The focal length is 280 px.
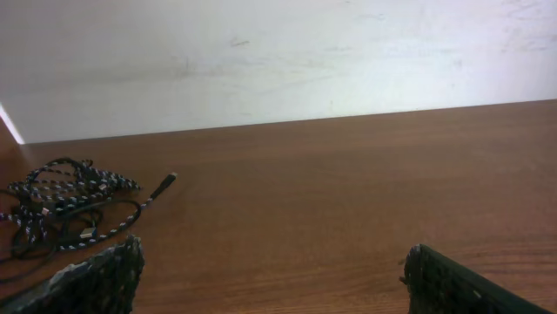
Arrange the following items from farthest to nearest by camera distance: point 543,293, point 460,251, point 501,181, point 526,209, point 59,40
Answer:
point 59,40
point 501,181
point 526,209
point 460,251
point 543,293

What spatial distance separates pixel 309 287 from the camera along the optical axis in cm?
27.6

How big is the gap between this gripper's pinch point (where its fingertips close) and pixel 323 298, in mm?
200

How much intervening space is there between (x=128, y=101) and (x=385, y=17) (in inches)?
21.50

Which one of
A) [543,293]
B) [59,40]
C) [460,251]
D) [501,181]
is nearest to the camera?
[543,293]

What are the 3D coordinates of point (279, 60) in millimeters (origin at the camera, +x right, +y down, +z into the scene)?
(2, -195, 568)

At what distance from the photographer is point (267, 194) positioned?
412 millimetres

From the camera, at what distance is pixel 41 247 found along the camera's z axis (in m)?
0.35

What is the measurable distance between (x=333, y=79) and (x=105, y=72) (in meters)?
0.46

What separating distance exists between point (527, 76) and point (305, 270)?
0.67 metres

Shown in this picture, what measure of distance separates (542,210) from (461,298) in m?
0.39

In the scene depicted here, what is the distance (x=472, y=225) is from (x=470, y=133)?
265 mm

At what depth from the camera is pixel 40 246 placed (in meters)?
0.35

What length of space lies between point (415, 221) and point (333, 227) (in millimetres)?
100

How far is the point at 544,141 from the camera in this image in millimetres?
483

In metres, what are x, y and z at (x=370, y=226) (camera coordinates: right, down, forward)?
(0.111, 0.083, 0.342)

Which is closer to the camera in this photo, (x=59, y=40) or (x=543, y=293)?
(x=543, y=293)

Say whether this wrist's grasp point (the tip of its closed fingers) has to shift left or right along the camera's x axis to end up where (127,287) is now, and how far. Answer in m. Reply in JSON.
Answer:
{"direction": "left", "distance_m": 0.046}

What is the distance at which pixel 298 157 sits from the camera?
0.50 m

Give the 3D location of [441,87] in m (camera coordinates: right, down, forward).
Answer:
(0.356, -0.153, 0.613)

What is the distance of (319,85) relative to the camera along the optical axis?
0.60 metres

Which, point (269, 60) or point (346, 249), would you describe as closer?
point (346, 249)

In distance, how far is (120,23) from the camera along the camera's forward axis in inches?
20.50

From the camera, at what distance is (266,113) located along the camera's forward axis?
0.62 meters

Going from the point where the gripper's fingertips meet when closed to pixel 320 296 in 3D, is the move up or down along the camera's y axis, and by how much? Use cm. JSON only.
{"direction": "down", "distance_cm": 9.8}

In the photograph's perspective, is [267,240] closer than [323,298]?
No

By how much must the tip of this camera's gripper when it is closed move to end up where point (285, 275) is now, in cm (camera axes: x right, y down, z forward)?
(0.8, 8.7, 19.4)
